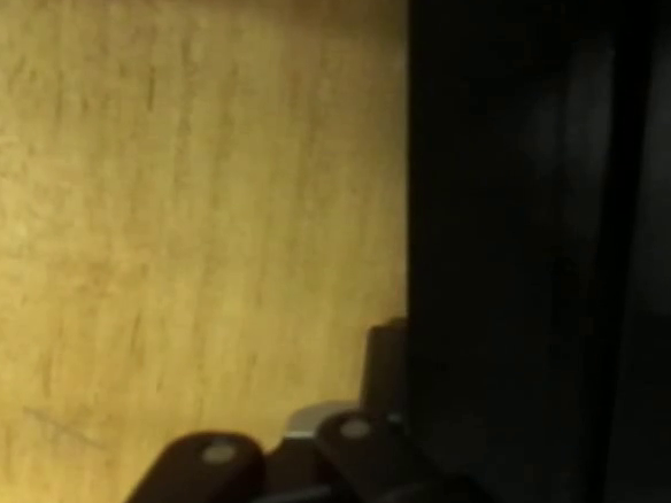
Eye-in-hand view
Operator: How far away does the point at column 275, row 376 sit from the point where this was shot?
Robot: Around 6.8 inches.
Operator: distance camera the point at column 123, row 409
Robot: Looks like 7.0 inches.
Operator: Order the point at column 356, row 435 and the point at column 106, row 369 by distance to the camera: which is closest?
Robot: The point at column 356, row 435 is in front.
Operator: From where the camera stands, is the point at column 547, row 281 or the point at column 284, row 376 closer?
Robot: The point at column 547, row 281 is closer to the camera.
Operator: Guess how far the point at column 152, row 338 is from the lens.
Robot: Close to 6.8 inches.
